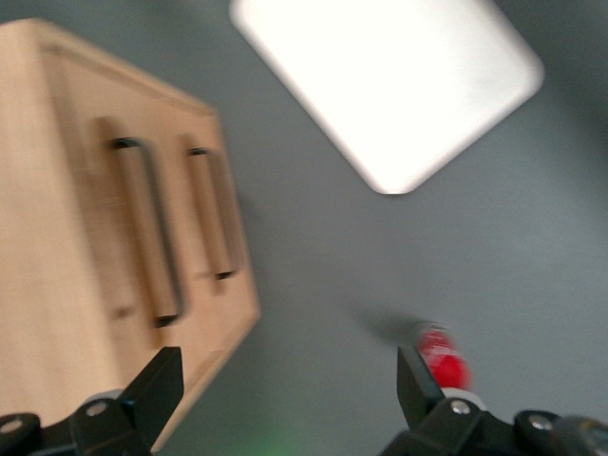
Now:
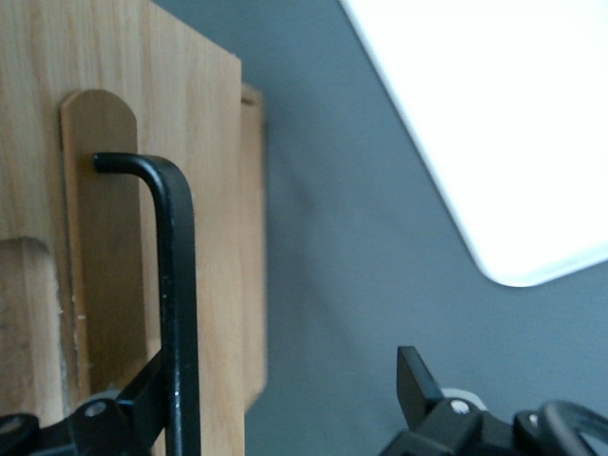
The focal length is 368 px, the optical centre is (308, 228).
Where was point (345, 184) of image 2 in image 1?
[280, 159]
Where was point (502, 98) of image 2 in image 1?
[361, 86]
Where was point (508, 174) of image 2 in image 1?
[376, 130]
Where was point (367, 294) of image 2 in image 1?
[311, 229]
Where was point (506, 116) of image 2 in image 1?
[366, 96]
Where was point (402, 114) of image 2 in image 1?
[306, 106]
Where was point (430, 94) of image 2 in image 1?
[320, 91]
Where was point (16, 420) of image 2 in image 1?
on the gripper
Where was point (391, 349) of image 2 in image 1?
[335, 261]
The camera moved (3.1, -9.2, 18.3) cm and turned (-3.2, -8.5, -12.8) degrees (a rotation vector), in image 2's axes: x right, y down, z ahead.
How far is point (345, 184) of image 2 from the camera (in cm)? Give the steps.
In image 1: (280, 159)
Lens distortion: small
With the camera's turn undone = (280, 159) rotated by (3.2, 8.5, 12.8) degrees = (353, 139)
Shift in y = 139 - 184 = -45 px
Pixels from centre = 139 - 228 = -89 px
Depth = (focal length * move down - pixels from centre * move ahead) / shift = (368 * (-9.2) - (-89) * 18.3) / (-45) = (-3385.6 - (-1628.7)) / (-45) = -1756.9 / (-45) = 39.0 cm
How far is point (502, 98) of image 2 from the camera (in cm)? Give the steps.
In image 1: (361, 86)
Lens distortion: small
With the camera's turn undone = (361, 86) rotated by (3.2, 8.5, 12.8) degrees = (455, 78)
Shift in x = 455 - 502 = -47 px
Pixels from centre = 455 - 308 = 147 px
Depth = (focal length * move right - pixels from centre * move ahead) / shift = (368 * 3.1 - 147 * 18.3) / (-47) = (1140.8 - 2690.1) / (-47) = -1549.3 / (-47) = 33.0 cm
